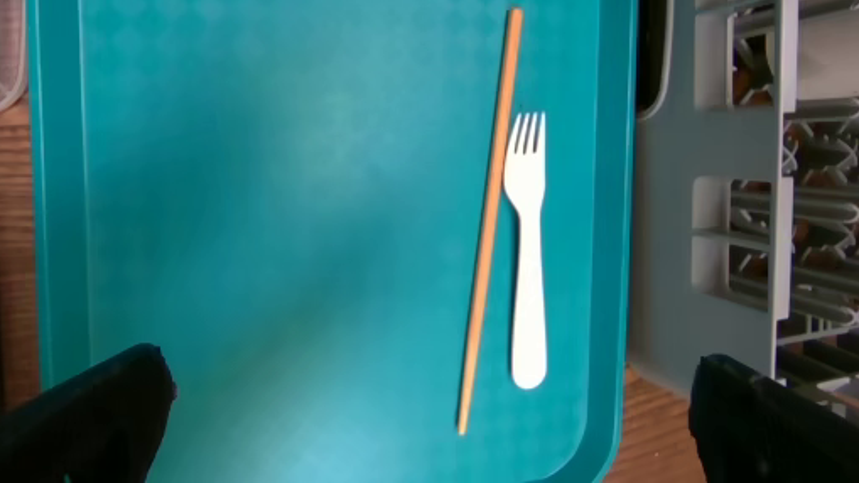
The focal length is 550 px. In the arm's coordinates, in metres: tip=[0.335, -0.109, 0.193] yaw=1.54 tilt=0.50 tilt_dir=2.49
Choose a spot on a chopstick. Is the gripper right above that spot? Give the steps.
Chopstick: pixel (510, 54)
Spot straight below the gripper: (314, 226)
Error right in the picture ≈ 0.107 m
Error up in the picture ≈ 0.093 m
Picture right, in the arm's axes = (cos(yaw), sin(yaw)) = (cos(1.54), sin(1.54)) = (0.031, 1.000)
Picture up, in the arm's axes = (-sin(yaw), cos(yaw)) = (-1.000, 0.031)
Move = error right * picture right + error up * picture up = 0.107 * (0.031, 1.000) + 0.093 * (-1.000, 0.031) = (-0.090, 0.110) m
Target = tip + move = (0.335, -0.109) + (-0.090, 0.110) = (0.245, 0.001) m
Length of the move = sqrt((-0.090)^2 + 0.110^2) = 0.142 m
Lined up (within 0.02 m)? 0.142 >= 0.02, so no
